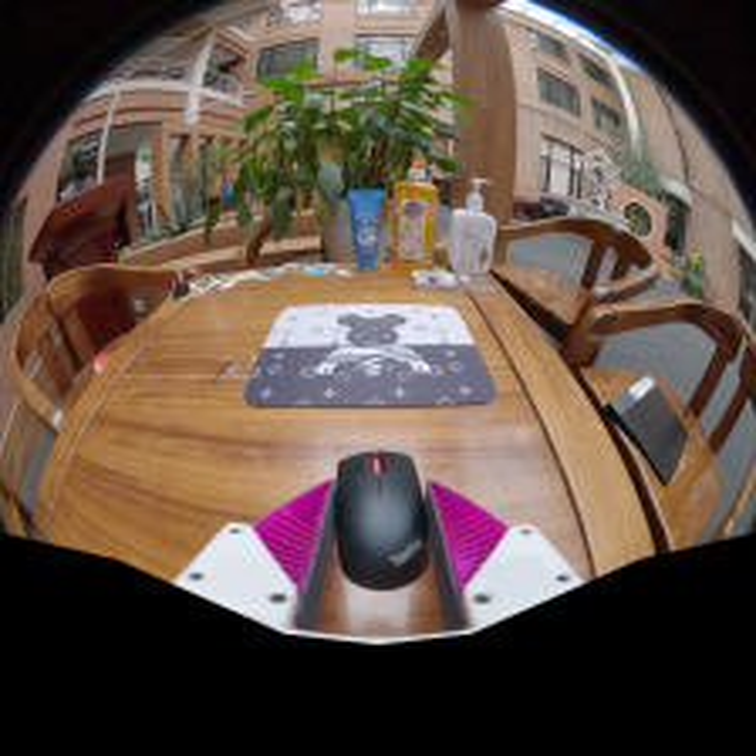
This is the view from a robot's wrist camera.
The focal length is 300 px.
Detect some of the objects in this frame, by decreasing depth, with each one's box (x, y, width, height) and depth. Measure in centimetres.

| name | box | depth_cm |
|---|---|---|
| wooden chair | [236, 213, 91, 57] | 175.9 |
| wooden chair | [493, 216, 165, 128] | 85.5 |
| white pump bottle | [449, 179, 47, 98] | 49.0 |
| blue squeeze tube | [348, 189, 37, 81] | 46.9 |
| yellow bottle | [392, 162, 47, 111] | 45.6 |
| mouse pad | [246, 304, 250, 104] | 33.2 |

